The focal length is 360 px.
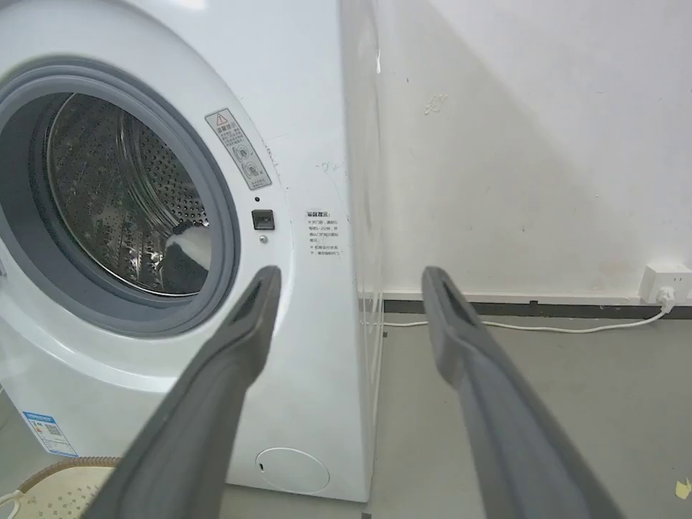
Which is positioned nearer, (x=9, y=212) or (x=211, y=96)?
(x=211, y=96)

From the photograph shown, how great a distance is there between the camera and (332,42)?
0.889 feet

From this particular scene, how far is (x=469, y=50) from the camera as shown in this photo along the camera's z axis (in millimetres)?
696

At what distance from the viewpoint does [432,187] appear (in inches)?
32.76

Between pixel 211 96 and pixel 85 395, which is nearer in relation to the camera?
pixel 211 96

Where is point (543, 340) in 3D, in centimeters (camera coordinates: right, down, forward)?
(47.6, 19.5, 85.2)

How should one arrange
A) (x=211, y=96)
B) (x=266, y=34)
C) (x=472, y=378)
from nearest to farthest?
(x=472, y=378)
(x=266, y=34)
(x=211, y=96)

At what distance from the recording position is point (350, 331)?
38.9 centimetres

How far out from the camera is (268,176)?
34.6 cm

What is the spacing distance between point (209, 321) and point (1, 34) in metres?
0.367

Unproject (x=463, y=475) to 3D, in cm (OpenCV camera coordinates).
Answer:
(19.6, 36.2, 59.1)

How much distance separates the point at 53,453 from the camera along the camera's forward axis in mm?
661

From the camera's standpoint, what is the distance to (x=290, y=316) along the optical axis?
39.2 centimetres

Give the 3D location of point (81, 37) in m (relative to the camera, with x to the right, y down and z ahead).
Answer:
(-0.249, -0.209, 0.315)

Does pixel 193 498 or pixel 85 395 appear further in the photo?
pixel 85 395

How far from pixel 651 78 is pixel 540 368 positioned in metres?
0.629

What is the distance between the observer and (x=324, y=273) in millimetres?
362

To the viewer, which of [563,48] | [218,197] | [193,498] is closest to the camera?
[193,498]

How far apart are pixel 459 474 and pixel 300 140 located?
0.592 m

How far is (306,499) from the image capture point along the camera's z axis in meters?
0.567

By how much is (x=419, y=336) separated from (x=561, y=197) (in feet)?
1.522

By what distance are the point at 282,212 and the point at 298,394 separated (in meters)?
0.235

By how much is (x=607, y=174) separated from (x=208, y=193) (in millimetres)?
823
